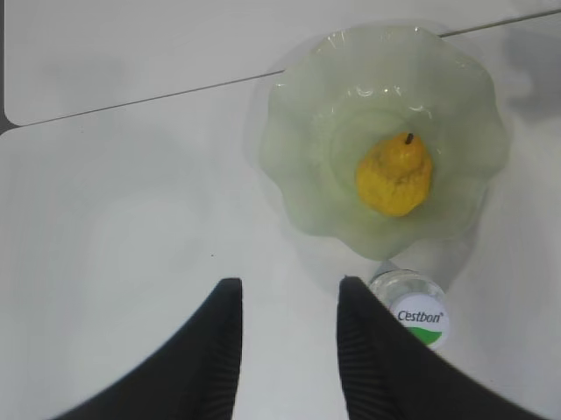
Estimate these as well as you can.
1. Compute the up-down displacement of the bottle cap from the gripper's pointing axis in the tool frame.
2.9 inches down
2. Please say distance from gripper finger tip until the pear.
10.4 inches
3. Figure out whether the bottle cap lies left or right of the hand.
Right
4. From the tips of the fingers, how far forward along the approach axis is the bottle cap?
3.8 inches
